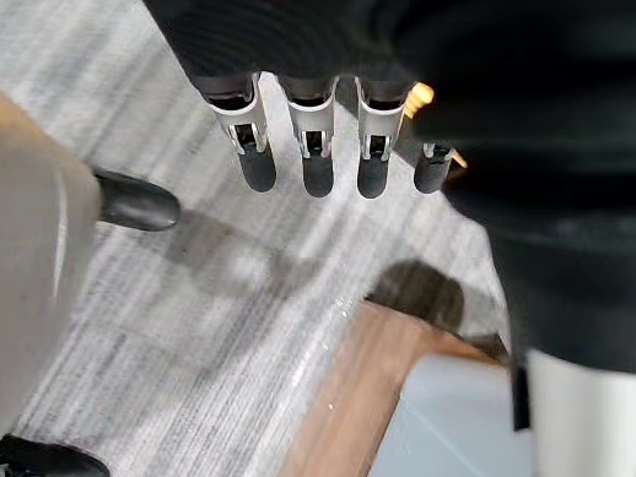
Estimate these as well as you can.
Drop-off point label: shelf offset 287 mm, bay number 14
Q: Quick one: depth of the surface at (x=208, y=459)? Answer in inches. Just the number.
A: 21.9
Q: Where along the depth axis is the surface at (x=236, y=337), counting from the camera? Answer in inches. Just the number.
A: 22.2
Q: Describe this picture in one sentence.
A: A black and silver robotic hand with its fingers extended is seen close up, with a brown wood-like piece and a light grey object near the bottom and a pale rounded shape on the left.
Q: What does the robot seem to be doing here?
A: Unclear; its hand is held open
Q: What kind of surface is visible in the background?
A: It is a grey surface with a streaky, striped pattern.
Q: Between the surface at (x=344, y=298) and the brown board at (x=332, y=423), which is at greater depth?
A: surface at (x=344, y=298)
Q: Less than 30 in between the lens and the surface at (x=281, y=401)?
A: Yes
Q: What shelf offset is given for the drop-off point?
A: The shelf offset is 287 mm.
